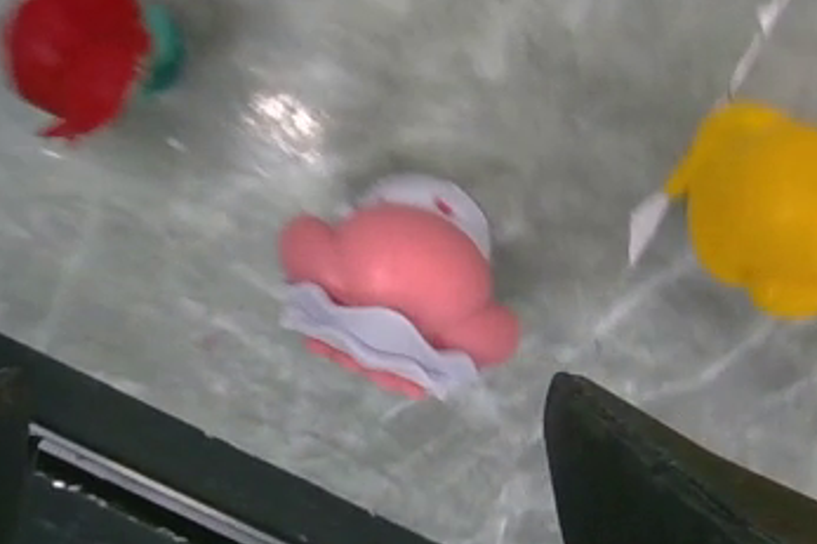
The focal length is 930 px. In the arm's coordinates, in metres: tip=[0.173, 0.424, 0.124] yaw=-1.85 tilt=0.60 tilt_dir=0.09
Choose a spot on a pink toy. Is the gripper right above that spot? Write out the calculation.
Pink toy: pixel (392, 286)
Where the gripper would land: (357, 290)
Offset right in the image ≈ 0.007 m
Offset up in the image ≈ 0.001 m
Image right, in the arm's axes = (cos(yaw), sin(yaw)) = (cos(-1.85), sin(-1.85)) = (-0.276, -0.961)
Image up, in the arm's axes = (-sin(yaw), cos(yaw)) = (0.961, -0.276)
Move = offset right × image right + offset up × image up = 0.007 × (-0.276, -0.961) + 0.001 × (0.961, -0.276) = (-0.001, -0.007) m
Goal = tip + move = (0.173, 0.424) + (-0.001, -0.007) = (0.172, 0.417) m
Length of the move = √((-0.001)² + (-0.007)²) = 0.007 m
Lined up (within 0.02 m)? 0.007 < 0.02, so yes
